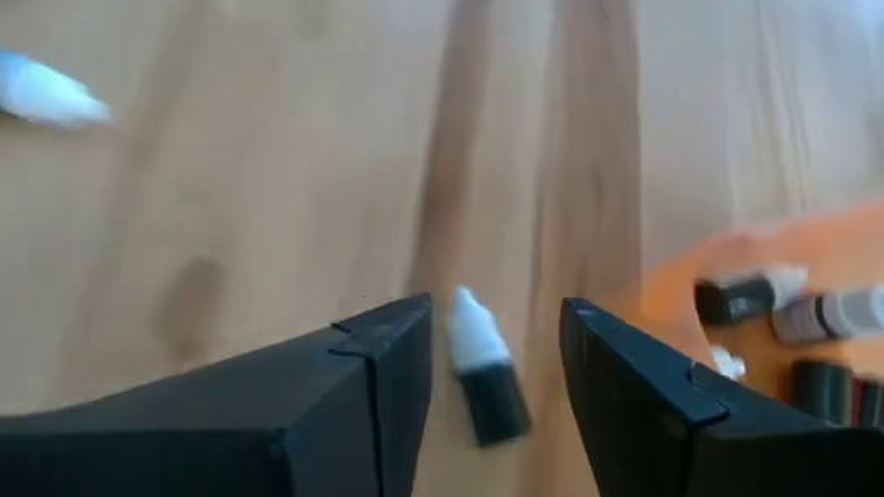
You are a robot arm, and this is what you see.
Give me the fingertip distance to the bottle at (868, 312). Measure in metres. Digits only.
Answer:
0.145
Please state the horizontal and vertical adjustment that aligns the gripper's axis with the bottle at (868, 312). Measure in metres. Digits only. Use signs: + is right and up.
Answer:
[0.128, -0.033]
